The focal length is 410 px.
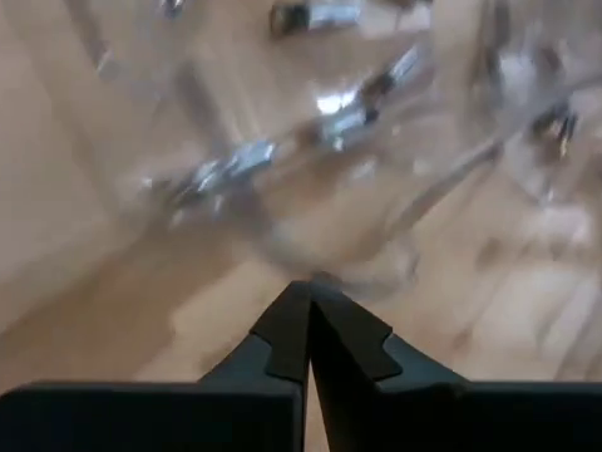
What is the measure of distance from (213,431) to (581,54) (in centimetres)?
54.2

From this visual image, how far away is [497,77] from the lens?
331mm

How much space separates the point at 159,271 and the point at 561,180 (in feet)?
1.295

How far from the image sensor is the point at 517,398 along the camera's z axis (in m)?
0.036

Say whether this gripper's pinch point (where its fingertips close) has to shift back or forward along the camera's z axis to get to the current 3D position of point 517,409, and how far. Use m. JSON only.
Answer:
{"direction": "back", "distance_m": 0.073}

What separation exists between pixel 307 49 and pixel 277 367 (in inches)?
7.39

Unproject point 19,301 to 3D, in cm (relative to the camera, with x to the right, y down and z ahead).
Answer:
(-9.8, 2.6, 13.3)

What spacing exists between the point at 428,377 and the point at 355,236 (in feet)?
0.566

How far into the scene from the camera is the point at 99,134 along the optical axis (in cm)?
15.0

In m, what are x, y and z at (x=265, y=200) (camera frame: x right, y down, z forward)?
(-0.017, -0.012, 0.194)

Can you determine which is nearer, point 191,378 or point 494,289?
point 191,378

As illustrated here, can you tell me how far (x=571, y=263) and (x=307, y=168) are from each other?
1.104 ft

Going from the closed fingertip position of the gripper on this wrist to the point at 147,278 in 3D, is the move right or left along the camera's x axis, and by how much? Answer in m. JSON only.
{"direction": "left", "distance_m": 0.065}

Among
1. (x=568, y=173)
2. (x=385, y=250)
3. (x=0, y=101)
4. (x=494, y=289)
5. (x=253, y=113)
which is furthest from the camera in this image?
(x=568, y=173)

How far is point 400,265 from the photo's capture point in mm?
255

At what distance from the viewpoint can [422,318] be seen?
26.7cm

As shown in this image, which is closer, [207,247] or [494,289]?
[207,247]

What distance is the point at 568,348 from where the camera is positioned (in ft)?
1.327

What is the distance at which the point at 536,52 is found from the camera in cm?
37.7

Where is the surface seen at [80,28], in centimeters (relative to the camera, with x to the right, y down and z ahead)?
(-8.2, -7.4, 14.6)

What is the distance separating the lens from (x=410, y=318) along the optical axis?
260mm

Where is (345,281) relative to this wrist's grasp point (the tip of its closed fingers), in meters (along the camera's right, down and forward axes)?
(0.021, 0.011, 0.116)

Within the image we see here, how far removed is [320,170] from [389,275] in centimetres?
8.0

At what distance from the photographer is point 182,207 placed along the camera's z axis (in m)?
0.169

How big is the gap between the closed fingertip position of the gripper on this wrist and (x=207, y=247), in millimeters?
80

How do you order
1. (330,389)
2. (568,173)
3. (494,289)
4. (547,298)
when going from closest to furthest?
(330,389) → (494,289) → (547,298) → (568,173)

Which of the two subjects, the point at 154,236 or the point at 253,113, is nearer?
the point at 154,236
